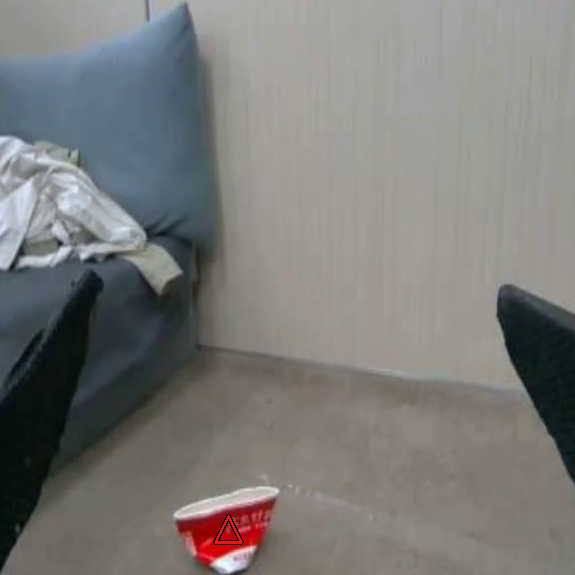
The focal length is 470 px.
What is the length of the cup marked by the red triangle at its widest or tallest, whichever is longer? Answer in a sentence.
Tip to tip, the cup marked by the red triangle measures about 0.130 meters.

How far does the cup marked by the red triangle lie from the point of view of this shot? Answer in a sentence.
The distance from the camera to the cup marked by the red triangle is 0.699 meters.

